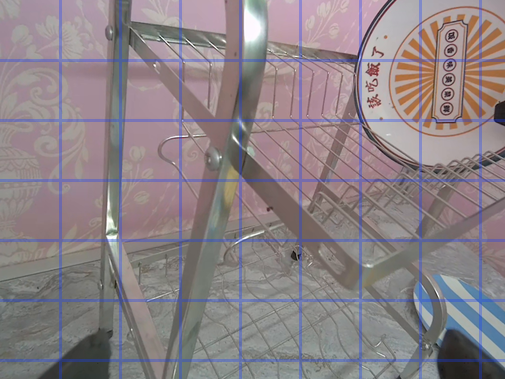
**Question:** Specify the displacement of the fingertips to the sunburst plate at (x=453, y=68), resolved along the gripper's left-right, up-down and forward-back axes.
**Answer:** right: 186 millimetres; up: 5 millimetres; forward: 288 millimetres

